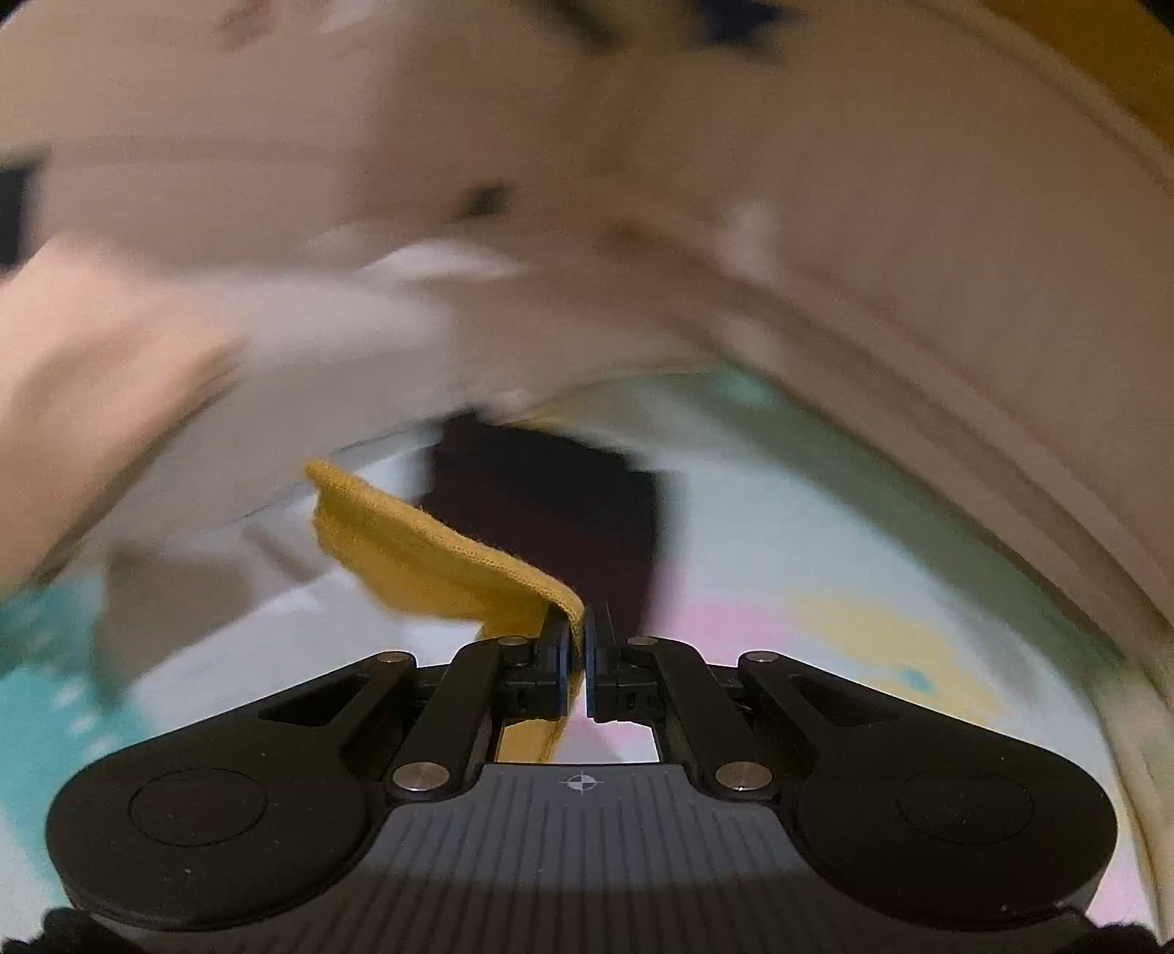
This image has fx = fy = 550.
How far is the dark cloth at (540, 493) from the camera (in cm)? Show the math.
Actual span ≈ 20.2 cm
Endpoints: (443, 431), (654, 567)
Span in the image = √((654 − 443)² + (567 − 431)²) = 251 px
Distance = focal length × actual span ÷ span in the image = 550 × 20.2 ÷ 251 = 44.3 cm
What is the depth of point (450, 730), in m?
0.07
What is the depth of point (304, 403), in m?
0.32
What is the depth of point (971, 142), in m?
0.69
